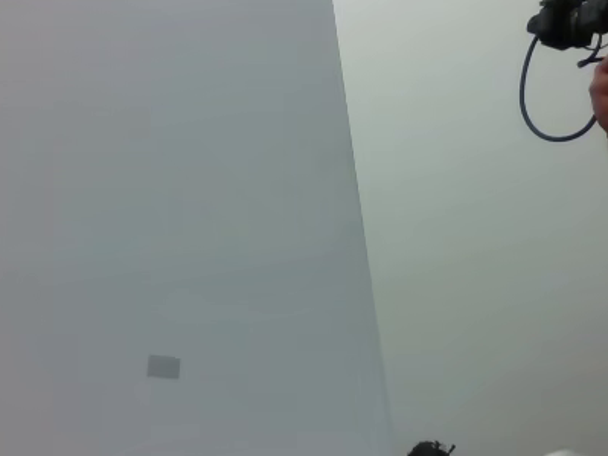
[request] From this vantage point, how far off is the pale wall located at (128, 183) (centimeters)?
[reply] 84.9 cm
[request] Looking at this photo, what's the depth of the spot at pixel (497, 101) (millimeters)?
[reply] 2424 mm
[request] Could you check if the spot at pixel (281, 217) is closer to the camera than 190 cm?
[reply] Yes
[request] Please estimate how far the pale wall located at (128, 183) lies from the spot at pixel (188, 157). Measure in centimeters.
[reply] 6.0 cm
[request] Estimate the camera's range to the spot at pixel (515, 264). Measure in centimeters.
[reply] 245.9 cm
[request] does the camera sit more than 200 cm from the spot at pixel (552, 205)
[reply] Yes
